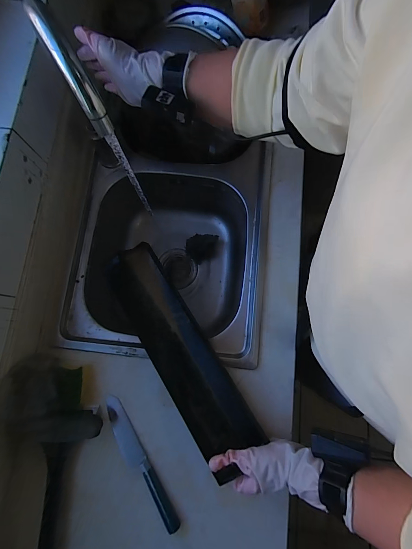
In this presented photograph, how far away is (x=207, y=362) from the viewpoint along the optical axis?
49.8 cm

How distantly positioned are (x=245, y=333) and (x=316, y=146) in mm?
336

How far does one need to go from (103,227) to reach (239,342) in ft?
1.424

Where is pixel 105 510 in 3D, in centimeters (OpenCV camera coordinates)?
(-17.4, 41.2, 48.4)

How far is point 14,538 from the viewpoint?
0.482 metres

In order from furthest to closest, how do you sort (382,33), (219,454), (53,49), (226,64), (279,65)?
(219,454), (226,64), (279,65), (53,49), (382,33)

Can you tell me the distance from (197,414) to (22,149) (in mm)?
531

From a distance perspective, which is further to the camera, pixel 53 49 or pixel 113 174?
pixel 113 174

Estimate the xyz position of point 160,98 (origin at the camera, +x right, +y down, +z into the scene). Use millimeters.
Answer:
(-64, -248, 385)

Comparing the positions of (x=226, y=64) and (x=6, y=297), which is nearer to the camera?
(x=226, y=64)

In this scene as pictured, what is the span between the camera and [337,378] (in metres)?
0.335

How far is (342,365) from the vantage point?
12.04 inches

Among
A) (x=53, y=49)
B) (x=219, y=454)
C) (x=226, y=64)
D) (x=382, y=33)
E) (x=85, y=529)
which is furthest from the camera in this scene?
(x=85, y=529)

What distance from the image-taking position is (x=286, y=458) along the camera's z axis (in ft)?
1.302

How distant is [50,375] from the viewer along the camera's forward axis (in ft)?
1.571

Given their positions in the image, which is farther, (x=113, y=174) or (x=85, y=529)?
(x=113, y=174)

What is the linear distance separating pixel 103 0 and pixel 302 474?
37.17 inches

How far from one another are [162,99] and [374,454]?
0.547 m

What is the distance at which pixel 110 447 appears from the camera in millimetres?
483

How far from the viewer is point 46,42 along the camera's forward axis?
10.71 inches

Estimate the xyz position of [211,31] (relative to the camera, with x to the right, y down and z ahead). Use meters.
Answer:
(0.013, -0.511, 0.572)

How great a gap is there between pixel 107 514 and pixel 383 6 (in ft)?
2.422

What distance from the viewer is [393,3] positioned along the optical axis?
18.3 centimetres
